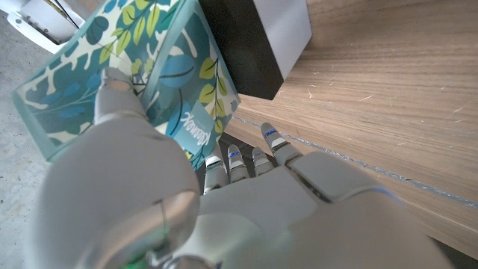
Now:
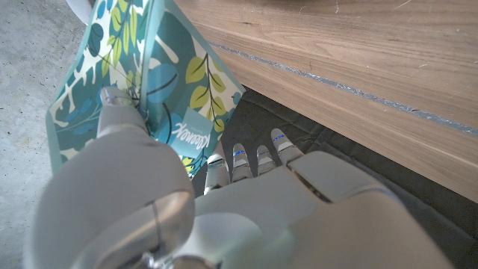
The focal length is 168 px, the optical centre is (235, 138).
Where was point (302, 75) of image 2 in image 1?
[292, 139]
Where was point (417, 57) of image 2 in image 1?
[393, 137]
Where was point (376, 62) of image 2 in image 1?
[356, 136]
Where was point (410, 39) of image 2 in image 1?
[381, 123]
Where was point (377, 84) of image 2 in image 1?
[364, 154]
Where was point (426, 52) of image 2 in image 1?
[400, 134]
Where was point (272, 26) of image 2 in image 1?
[258, 101]
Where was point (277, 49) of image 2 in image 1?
[265, 118]
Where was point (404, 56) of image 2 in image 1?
[381, 135]
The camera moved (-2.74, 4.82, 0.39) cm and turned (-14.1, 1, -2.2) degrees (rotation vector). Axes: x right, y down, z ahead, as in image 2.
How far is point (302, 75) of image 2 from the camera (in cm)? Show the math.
Match in image 1: (292, 139)
Lens distortion: small, but non-square pixels can throw off triangulation
Depth ≈ 42.9 cm
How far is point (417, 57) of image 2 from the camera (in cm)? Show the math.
Match in image 1: (393, 137)
Lens distortion: small, but non-square pixels can throw off triangulation
Depth ≈ 21.7 cm
